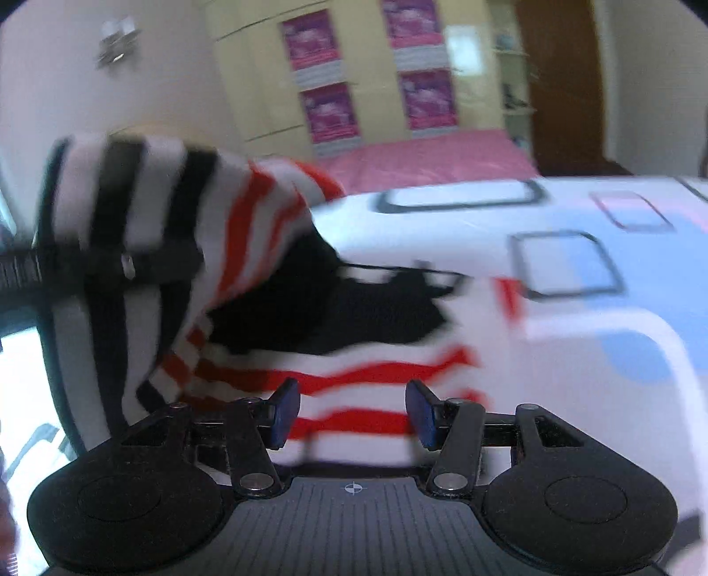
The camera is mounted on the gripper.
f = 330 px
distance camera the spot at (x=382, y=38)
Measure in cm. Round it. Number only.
173
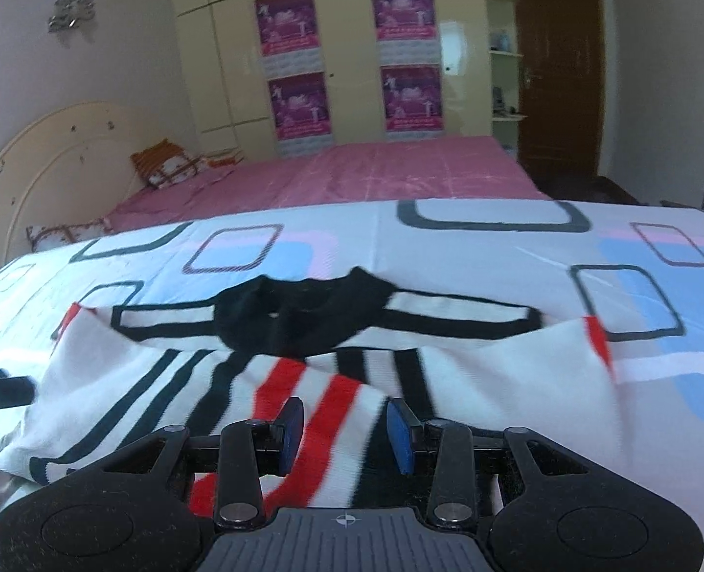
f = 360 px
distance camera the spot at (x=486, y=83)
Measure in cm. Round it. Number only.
204
